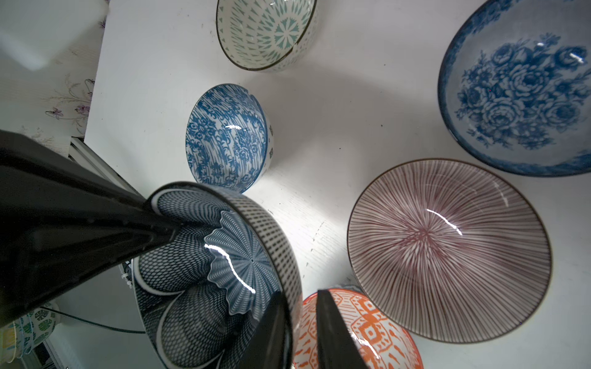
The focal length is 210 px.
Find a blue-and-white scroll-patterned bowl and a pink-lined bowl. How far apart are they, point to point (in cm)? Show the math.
Blue-and-white scroll-patterned bowl: pixel (227, 137), depth ≈ 28.0 cm
Pink-lined bowl: pixel (447, 249), depth ≈ 17.1 cm
Gap in the image plane ≈ 24.4 cm
Depth gap = 28.0 - 17.1 = 10.9 cm
Distance = √(gap in the image plane² + depth gap²) = √(24.4² + 10.9²) = 26.7 cm
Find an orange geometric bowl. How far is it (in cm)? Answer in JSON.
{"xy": [368, 328], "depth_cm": 21.8}
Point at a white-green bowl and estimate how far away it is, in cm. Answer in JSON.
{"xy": [265, 32], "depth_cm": 25.5}
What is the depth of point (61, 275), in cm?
9.7
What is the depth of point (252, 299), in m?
0.140
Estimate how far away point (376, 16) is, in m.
0.213
